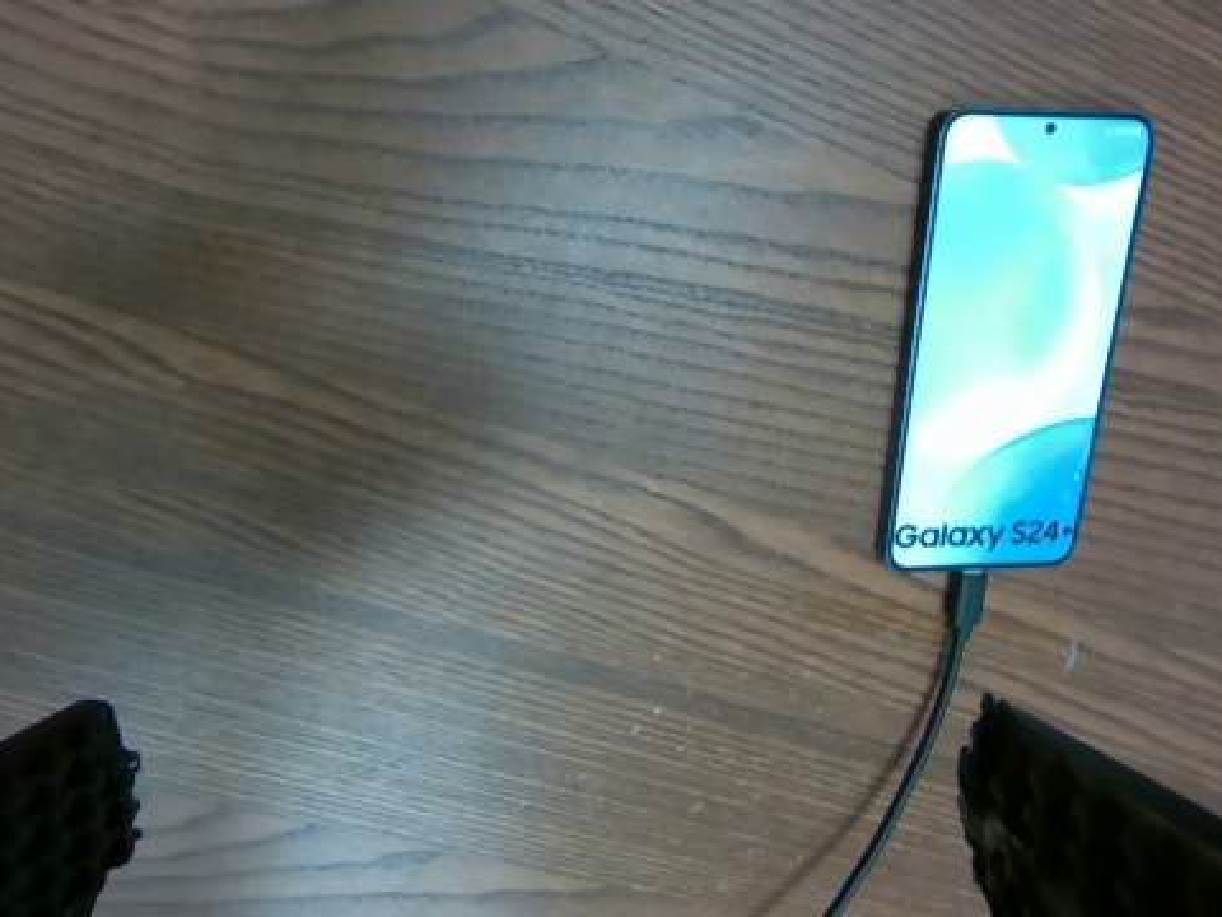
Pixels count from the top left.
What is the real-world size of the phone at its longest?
Looks like 15.6 centimetres.

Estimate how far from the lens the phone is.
Estimated at 27.0 centimetres.

